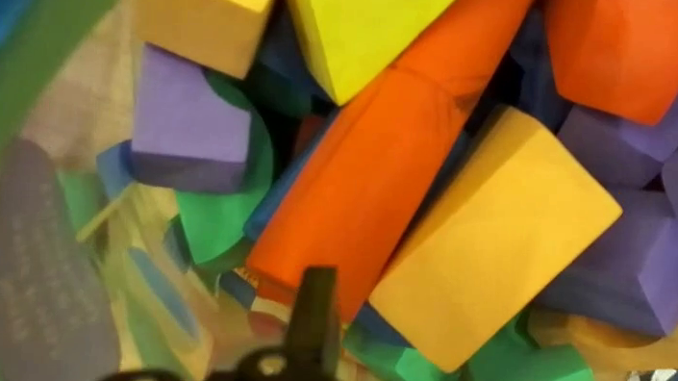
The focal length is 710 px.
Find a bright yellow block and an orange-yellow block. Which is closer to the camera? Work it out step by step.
Bright yellow block: pixel (524, 209), depth ≈ 21.1 cm
Orange-yellow block: pixel (615, 348), depth ≈ 28.5 cm
Comparison: 21.1 < 28.5
Answer: bright yellow block
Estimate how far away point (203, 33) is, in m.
0.22
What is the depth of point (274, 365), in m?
0.11
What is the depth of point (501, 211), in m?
0.21
